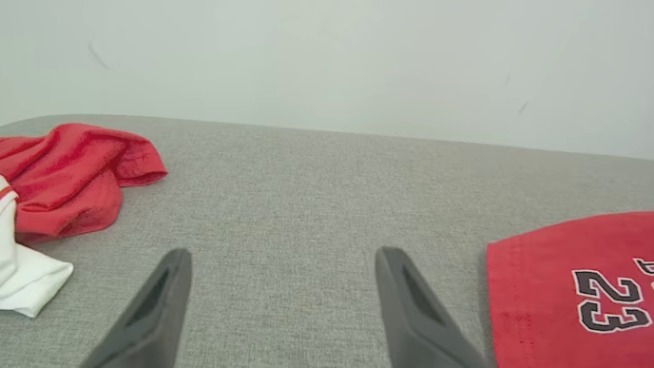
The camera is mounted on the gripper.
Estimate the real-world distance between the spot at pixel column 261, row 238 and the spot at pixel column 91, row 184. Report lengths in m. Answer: about 0.110 meters
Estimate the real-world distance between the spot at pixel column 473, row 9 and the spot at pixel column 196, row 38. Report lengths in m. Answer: about 0.341 meters
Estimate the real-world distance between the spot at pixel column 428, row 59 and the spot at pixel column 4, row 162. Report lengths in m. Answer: about 0.492 meters
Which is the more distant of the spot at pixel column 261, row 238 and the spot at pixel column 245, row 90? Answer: the spot at pixel column 245, row 90
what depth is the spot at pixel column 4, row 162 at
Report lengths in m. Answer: about 0.279 meters
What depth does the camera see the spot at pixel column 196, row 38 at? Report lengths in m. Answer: about 0.582 meters
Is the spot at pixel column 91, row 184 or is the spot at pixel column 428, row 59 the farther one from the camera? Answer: the spot at pixel column 428, row 59
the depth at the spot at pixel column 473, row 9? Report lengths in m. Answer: about 0.591 meters
